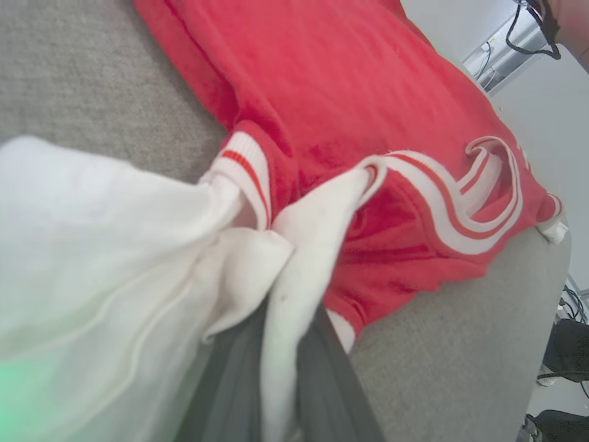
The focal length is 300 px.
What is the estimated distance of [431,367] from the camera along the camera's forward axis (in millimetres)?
128

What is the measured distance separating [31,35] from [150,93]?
0.035 meters

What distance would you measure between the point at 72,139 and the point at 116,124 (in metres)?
0.014

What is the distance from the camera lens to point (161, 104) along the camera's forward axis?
0.325 feet

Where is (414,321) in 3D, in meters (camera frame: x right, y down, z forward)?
(0.052, 0.044, 0.134)

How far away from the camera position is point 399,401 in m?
0.111

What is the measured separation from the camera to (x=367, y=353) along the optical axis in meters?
0.112

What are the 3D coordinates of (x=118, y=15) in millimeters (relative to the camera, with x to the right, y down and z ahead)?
(-63, -73, 100)

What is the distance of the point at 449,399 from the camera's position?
127 millimetres

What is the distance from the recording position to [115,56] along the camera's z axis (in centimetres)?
9.4

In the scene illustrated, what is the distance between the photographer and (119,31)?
9.8 centimetres

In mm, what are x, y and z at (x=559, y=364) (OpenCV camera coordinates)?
(678, 369, 777)

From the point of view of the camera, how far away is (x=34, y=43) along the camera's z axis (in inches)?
3.06

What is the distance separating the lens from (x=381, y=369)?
0.368 feet

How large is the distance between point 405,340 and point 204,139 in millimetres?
111
